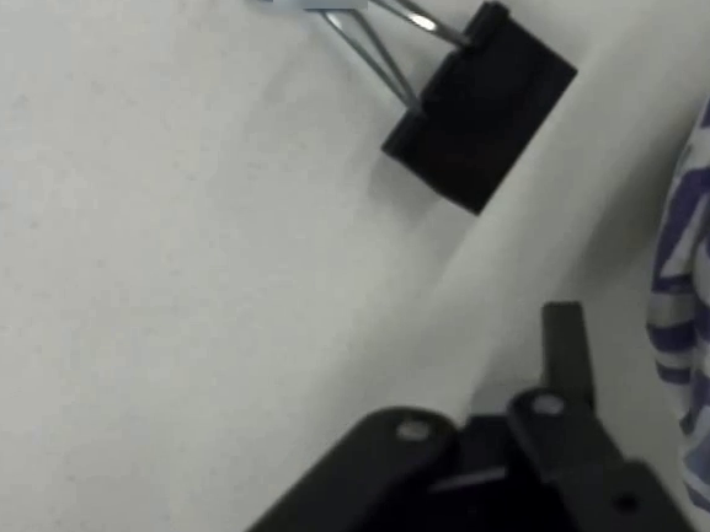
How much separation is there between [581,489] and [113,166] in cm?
9.0

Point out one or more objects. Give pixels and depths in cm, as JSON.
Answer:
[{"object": "black binder clip", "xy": [480, 111], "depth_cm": 15.8}]

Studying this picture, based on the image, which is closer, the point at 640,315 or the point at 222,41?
the point at 222,41

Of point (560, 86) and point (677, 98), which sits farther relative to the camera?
point (677, 98)

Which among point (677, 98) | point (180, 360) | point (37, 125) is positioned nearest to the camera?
point (37, 125)

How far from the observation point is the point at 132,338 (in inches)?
6.32

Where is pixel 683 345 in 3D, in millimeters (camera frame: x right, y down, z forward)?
(61, 15, 161)

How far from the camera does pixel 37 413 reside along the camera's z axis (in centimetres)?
15.9

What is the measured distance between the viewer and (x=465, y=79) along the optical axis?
0.512 feet

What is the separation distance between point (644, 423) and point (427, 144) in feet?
0.34

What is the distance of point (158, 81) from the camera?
0.484 ft

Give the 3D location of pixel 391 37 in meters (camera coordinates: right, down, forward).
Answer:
(0.007, -0.040, 0.158)

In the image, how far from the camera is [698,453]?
170 mm

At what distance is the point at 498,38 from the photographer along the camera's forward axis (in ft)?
0.51

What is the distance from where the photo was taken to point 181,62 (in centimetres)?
14.8

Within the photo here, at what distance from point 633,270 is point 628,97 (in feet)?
0.13

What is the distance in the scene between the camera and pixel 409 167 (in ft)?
0.52
